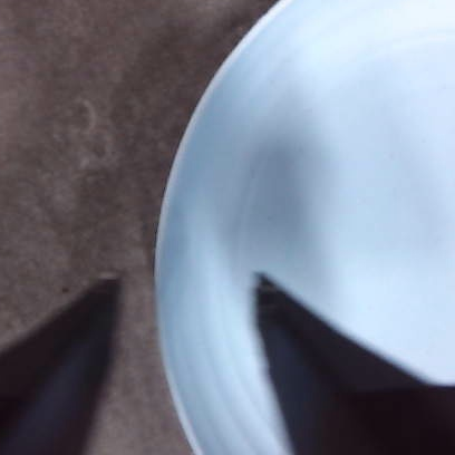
Operator: For this frame, decide whether the end effector is aligned with the plate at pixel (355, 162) to within 40 millimetres.
[A] No
[B] Yes
Robot: A
Operator: Guess how far the plate is from the lens.
[A] 75 millimetres
[B] 351 millimetres
[C] 162 millimetres
Robot: C
